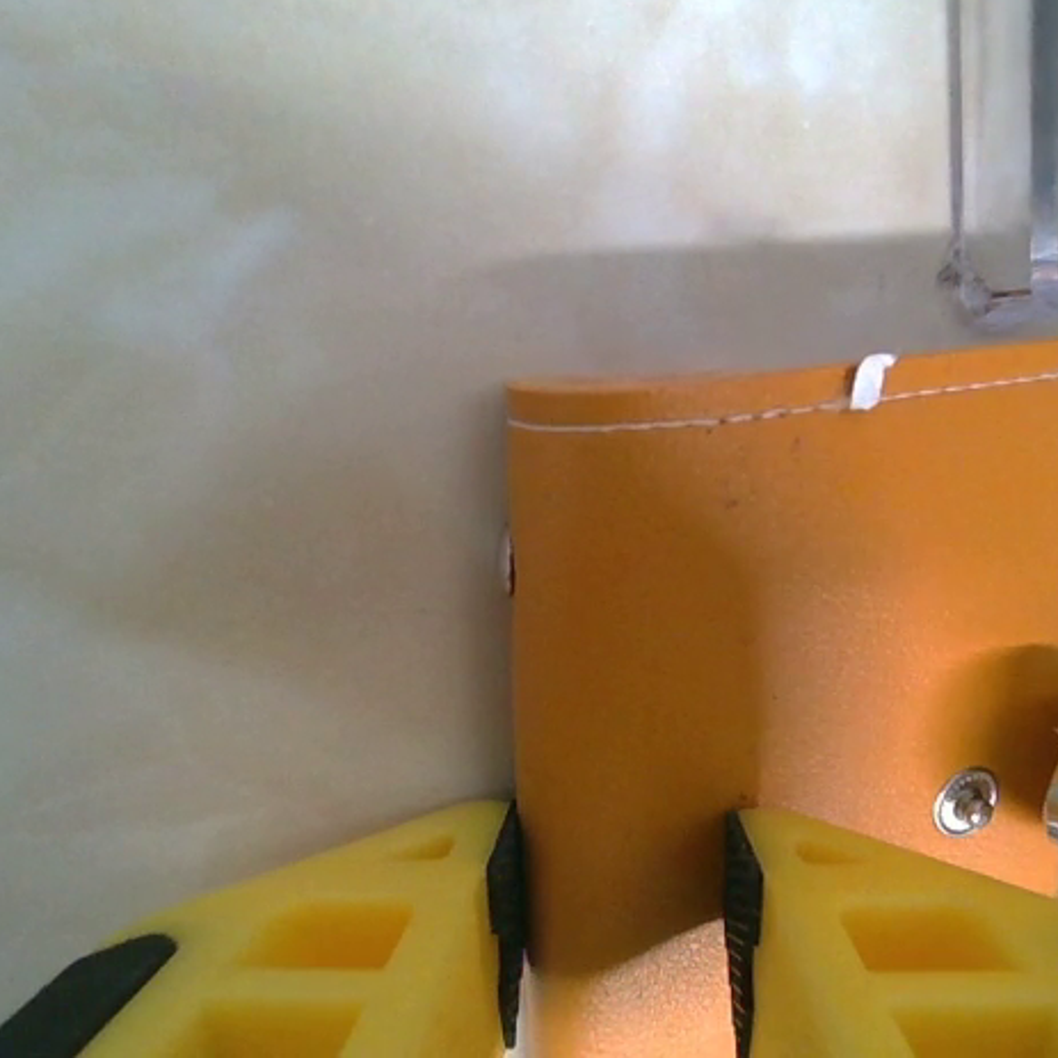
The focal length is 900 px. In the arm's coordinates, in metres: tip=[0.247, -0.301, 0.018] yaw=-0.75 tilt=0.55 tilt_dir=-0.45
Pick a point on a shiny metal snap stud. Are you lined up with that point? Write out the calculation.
Shiny metal snap stud: at (967, 800)
Spot straight below the gripper: (628, 845)
Gap right in the picture ≈ 0.037 m
Gap up in the picture ≈ 0.000 m
Picture right, in the arm's axes = (cos(yaw), sin(yaw)) = (cos(-0.75), sin(-0.75)) = (0.732, -0.682)
Picture up, in the arm's axes = (-sin(yaw), cos(yaw)) = (0.682, 0.732)
Move = gap right · picture right + gap up · picture up = 0.037 · (0.732, -0.682) + 0.000 · (0.682, 0.732) = (0.027, -0.025) m
Target = tip + move = (0.247, -0.301) + (0.027, -0.025) = (0.274, -0.326) m
Distance to move = √(0.027² + (-0.025)²) = 0.037 m
Lined up (within 0.02 m)? 0.037 ≥ 0.02, so no
